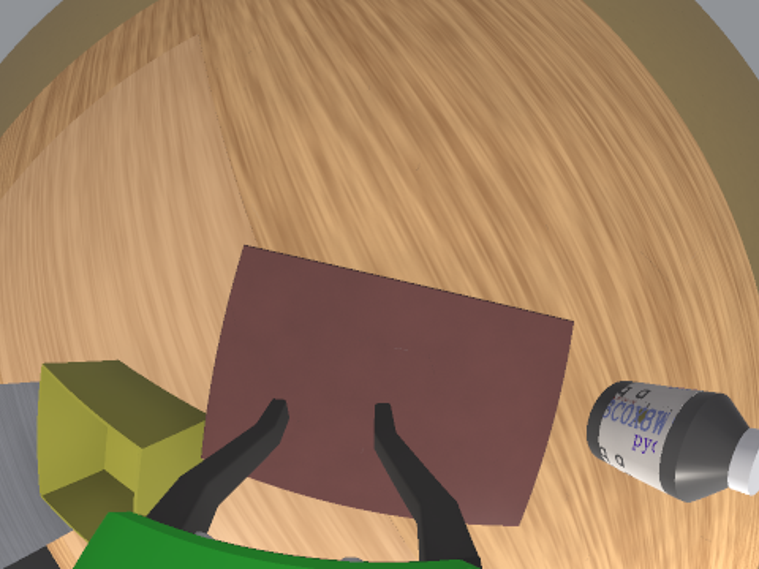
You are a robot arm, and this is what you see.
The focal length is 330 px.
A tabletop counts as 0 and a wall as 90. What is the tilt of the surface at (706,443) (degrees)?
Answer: 55 degrees.
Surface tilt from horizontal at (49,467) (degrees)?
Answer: 90 degrees.
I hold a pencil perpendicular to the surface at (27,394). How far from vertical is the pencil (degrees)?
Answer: 90 degrees.
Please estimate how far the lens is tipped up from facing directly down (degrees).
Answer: 8 degrees.
